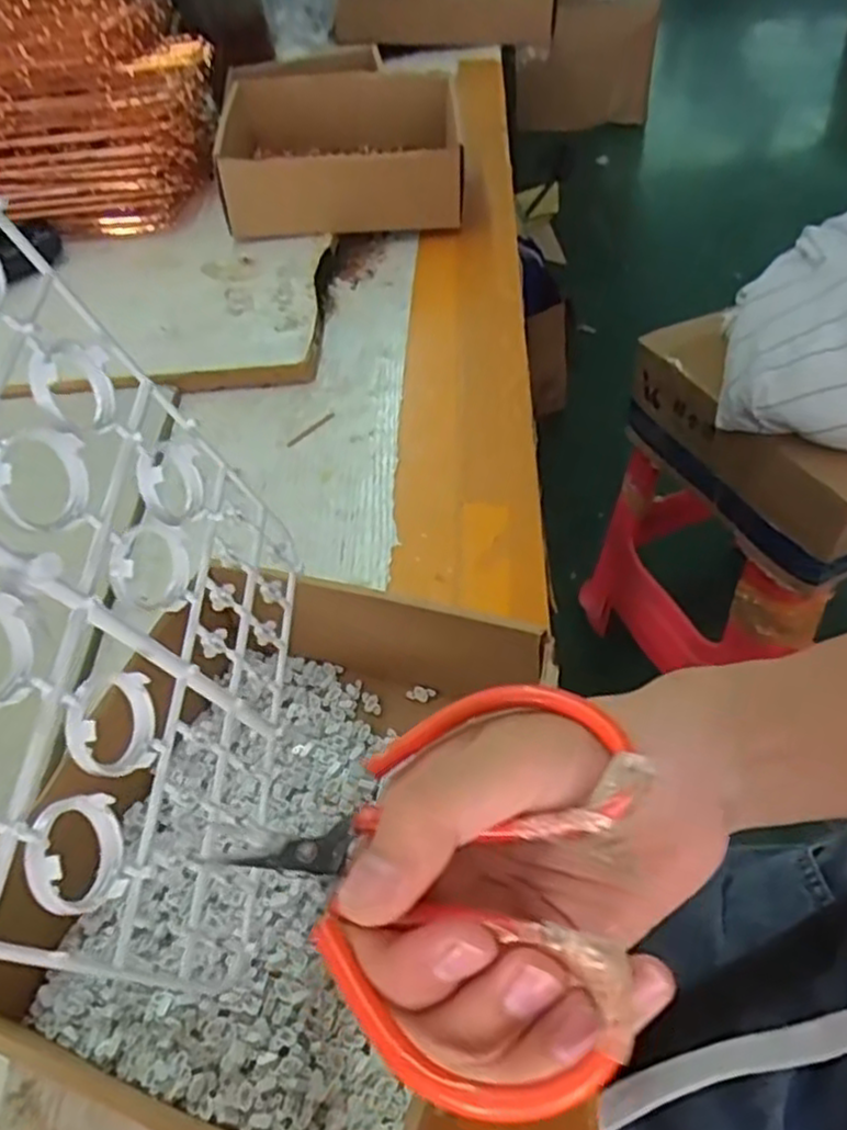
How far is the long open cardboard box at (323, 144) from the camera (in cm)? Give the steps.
Endpoints: (214, 159), (462, 147)
Actual size ≈ 23.6 cm
Apparent size = √((462 - 214)² + (159 - 147)²) = 248 px
Focal length ≈ 790 px
Depth = focal length × actual size / apparent size = 790 × 23.6 / 248 = 75.2 cm
